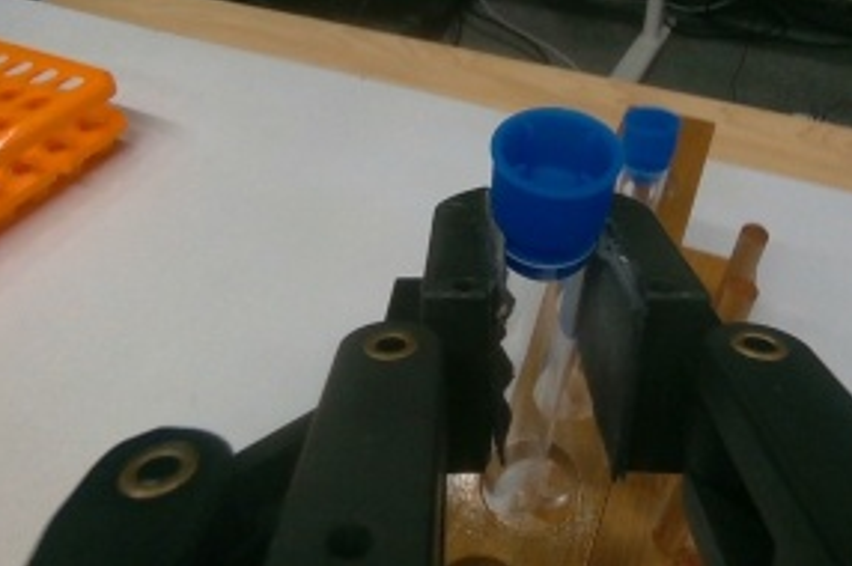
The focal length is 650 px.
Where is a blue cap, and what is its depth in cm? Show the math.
Location: (650, 123)
Endpoints: (652, 108), (652, 177)
Apparent span = 177 - 108 = 69 px
Actual span ≈ 2.0 cm
Distance from the camera = focal length * actual span / apparent span = 650 * 2.0 / 69 = 18.8 cm
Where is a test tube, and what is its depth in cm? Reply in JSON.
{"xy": [555, 147], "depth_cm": 7.3}
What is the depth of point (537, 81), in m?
0.480
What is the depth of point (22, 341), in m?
0.290
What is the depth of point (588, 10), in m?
1.922
